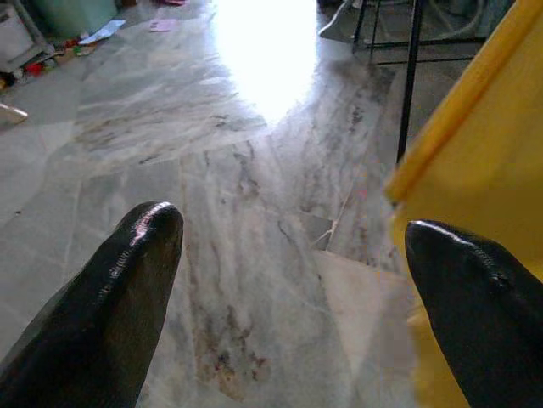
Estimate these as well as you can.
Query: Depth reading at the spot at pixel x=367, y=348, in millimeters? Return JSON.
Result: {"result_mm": 713}
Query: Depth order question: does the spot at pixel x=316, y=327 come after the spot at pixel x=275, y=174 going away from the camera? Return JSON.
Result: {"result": false}
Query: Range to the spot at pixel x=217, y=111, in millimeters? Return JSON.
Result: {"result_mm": 1242}
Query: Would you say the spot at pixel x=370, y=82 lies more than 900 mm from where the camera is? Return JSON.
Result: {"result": true}
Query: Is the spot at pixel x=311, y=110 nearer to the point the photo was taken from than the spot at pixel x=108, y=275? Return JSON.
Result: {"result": false}
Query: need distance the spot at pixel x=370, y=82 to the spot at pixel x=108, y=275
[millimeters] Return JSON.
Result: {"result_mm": 1380}
